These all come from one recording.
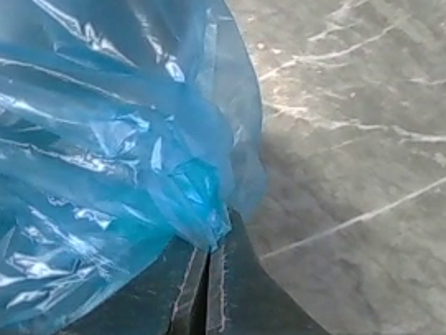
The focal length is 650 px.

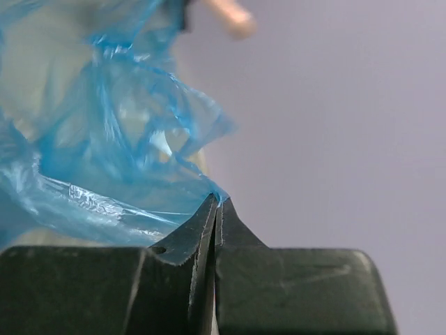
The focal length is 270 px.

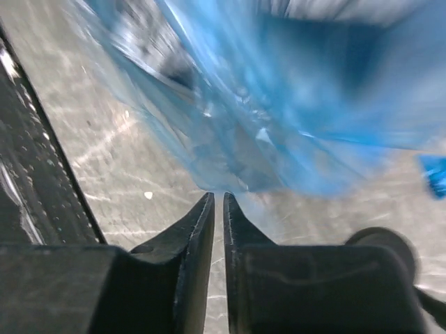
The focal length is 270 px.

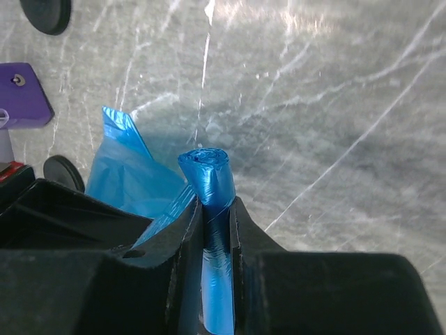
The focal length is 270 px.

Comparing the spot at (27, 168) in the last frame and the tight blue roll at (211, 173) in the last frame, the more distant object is the spot at (27, 168) in the last frame.
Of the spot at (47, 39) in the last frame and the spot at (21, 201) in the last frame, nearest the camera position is the spot at (21, 201) in the last frame.
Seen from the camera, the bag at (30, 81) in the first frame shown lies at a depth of 136 mm.
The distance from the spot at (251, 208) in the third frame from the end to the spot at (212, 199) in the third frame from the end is 662 mm.
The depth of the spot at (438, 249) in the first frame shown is 382 mm.
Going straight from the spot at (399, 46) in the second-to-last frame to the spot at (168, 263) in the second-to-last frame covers 404 mm.
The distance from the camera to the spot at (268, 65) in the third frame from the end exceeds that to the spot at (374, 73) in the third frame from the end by 124 mm.
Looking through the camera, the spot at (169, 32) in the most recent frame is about 334 mm away.
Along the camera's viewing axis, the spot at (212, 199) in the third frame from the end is 134 mm out.
